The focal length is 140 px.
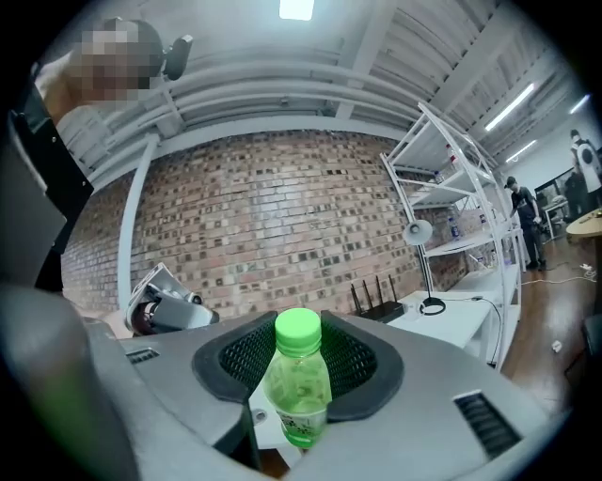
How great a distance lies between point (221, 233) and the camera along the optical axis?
34.45 inches

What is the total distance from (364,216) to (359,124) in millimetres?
1271

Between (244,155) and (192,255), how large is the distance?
2.902 feet

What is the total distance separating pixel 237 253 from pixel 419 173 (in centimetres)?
207.6

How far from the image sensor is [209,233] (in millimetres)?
865

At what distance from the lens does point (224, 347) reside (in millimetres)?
54

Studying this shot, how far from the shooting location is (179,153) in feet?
3.250

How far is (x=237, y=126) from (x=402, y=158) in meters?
1.628

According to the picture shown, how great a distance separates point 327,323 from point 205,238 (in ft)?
3.310

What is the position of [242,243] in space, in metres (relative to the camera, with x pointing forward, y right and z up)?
(0.877, -0.375, -0.021)

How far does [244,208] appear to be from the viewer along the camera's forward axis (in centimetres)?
93.7

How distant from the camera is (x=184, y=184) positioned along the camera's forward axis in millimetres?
926

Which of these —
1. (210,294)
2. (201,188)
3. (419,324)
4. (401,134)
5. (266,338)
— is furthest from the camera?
(401,134)

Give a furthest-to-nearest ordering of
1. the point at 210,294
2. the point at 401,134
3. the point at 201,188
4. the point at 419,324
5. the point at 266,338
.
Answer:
the point at 401,134, the point at 201,188, the point at 210,294, the point at 419,324, the point at 266,338

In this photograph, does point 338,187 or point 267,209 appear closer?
point 267,209

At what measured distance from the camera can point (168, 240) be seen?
0.810 m

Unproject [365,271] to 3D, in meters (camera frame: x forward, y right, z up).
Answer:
(0.933, 0.455, -0.214)

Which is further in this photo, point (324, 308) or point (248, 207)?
point (248, 207)

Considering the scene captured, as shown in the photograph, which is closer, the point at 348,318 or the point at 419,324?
the point at 348,318

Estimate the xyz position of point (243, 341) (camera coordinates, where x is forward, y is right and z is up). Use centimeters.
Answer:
(6.6, -3.2, -5.6)

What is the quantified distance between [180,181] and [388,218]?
1764 mm

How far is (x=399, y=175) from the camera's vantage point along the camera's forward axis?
1.228 m

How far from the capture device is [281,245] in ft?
2.973

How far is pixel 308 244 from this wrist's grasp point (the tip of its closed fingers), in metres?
0.827

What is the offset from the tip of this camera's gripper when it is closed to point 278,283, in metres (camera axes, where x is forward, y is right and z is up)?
(0.741, -0.126, -0.210)

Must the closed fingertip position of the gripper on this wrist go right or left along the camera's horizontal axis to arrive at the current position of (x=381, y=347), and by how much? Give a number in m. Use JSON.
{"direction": "right", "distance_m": 0.046}

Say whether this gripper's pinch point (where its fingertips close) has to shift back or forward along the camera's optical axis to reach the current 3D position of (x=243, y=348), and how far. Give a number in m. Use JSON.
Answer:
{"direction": "back", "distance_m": 0.042}
